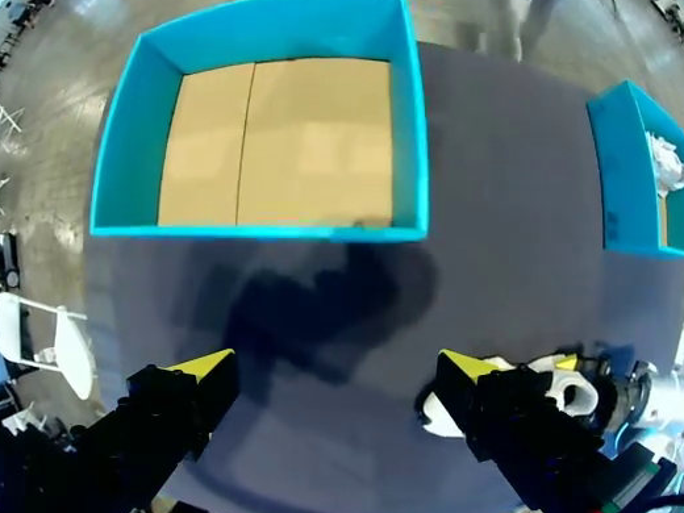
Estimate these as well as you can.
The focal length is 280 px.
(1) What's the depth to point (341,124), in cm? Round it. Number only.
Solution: 35
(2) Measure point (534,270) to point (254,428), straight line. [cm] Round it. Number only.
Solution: 51
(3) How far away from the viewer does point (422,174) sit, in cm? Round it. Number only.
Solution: 22
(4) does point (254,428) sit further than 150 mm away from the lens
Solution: Yes.
